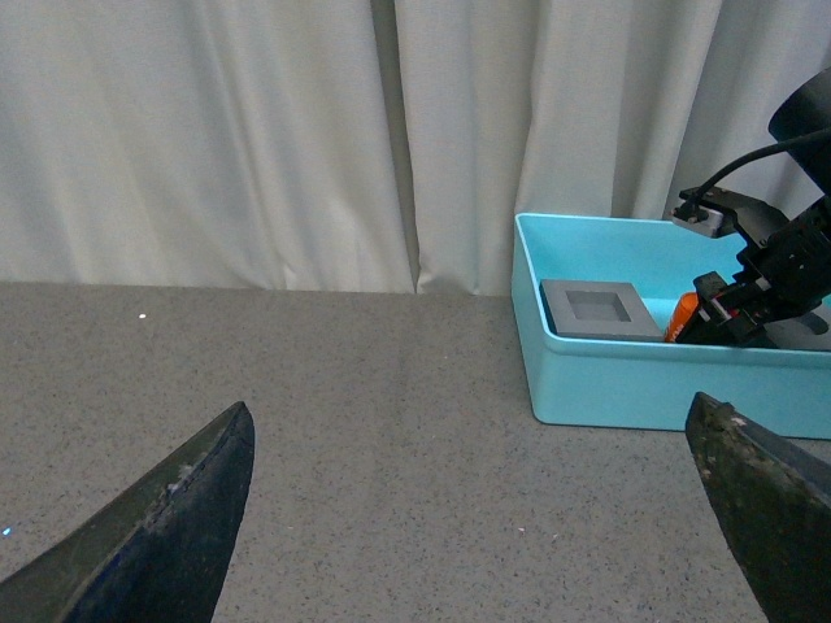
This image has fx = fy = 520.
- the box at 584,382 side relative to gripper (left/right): right
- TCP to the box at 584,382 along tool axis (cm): 26.3
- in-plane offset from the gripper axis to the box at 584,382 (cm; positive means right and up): (13.0, -19.0)
